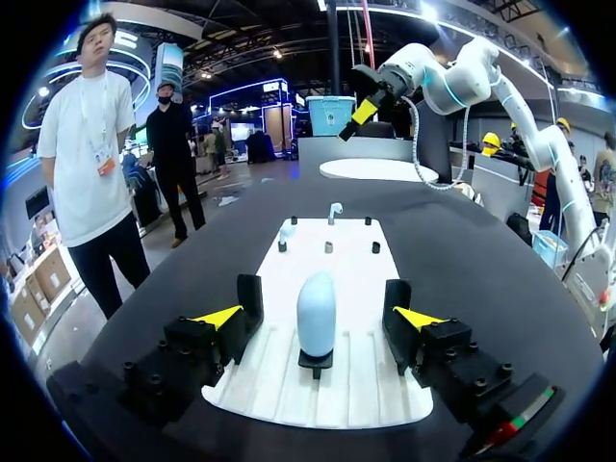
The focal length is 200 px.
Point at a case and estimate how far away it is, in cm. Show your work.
Position in the image: (317, 312)
Edges: (296, 313), (336, 313)
Apparent span = 336 - 296 = 40 px
Real span ≈ 2.2 cm
Distance = focal length · real span / apparent span = 200 · 2.2 / 40 = 11.0 cm
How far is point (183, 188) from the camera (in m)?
1.62
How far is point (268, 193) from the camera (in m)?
0.52
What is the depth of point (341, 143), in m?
1.28
